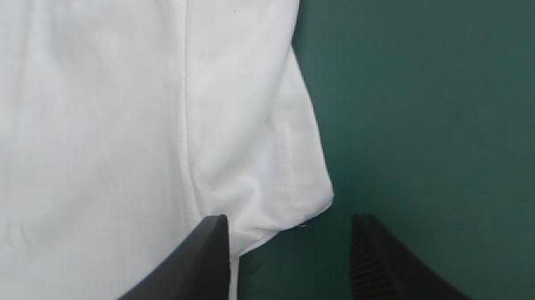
Find the gripper displacement, left-right and up-down in the camera view, that aligns it with the cloth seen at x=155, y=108. left: 6.2 cm; up: 1.0 cm
What is the depth gap between the gripper fingertips and the cloth, along the approach direction only? about 9.6 cm
